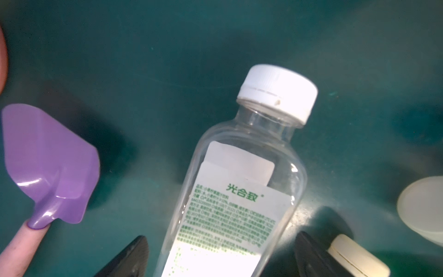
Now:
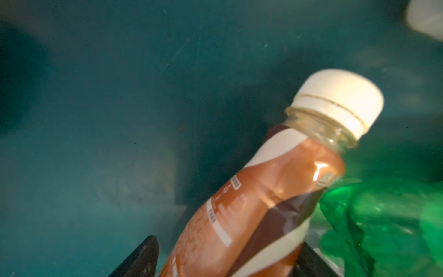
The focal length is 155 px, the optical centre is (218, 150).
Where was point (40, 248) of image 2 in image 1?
out of view
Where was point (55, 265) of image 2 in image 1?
out of view
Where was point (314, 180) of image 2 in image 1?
out of view
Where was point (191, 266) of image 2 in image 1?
out of view
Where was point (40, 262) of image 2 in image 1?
out of view
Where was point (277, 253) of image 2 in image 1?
out of view
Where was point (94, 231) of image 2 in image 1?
out of view
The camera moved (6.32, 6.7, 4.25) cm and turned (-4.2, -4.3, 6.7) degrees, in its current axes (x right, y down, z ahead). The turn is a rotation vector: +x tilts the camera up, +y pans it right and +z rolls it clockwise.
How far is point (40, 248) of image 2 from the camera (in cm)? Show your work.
Same point in image 1: out of view, so can't triangulate
Depth ≈ 14.7 cm
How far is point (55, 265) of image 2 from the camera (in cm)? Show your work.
Same point in image 1: out of view, so can't triangulate
Depth ≈ 15.1 cm
